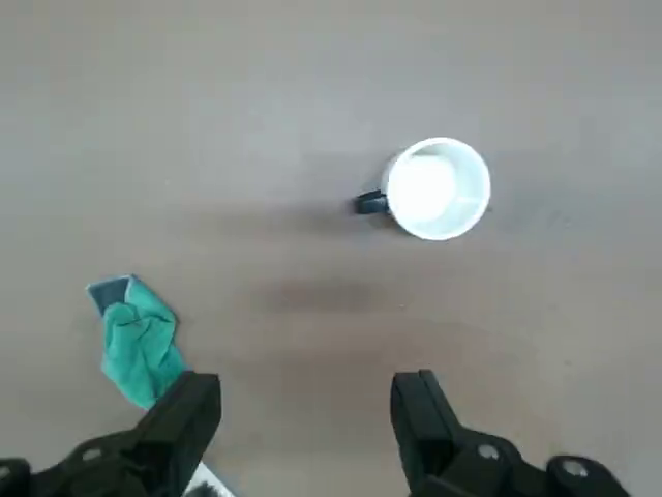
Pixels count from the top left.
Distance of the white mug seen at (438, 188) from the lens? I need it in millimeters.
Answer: The white mug seen at (438, 188) sits 440 millimeters from the camera.
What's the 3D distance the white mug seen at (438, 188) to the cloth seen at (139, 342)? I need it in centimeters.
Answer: The actual distance between the white mug seen at (438, 188) and the cloth seen at (139, 342) is close to 38.0 centimeters.
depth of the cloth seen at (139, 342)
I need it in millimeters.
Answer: The cloth seen at (139, 342) lies at roughly 456 millimeters from the camera.
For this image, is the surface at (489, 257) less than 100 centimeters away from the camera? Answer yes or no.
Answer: Yes.
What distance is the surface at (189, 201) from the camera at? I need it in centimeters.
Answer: The camera is separated from the surface at (189, 201) by 45.3 centimeters.
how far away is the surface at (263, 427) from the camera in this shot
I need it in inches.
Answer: The estimated depth of the surface at (263, 427) from the camera is 20.2 inches.
